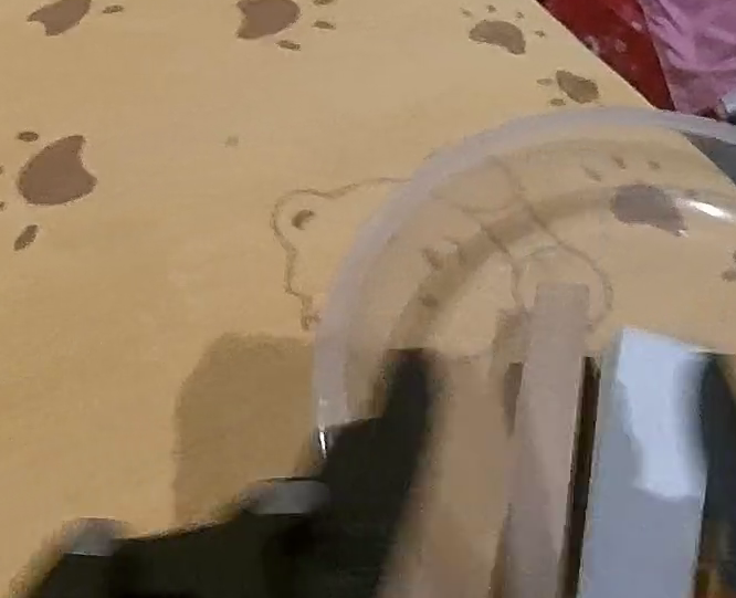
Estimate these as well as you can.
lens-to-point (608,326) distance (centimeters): 22.5
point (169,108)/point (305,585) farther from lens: point (169,108)
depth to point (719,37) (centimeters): 97.9
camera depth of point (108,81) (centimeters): 31.0
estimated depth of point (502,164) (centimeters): 23.5
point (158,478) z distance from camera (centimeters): 19.9
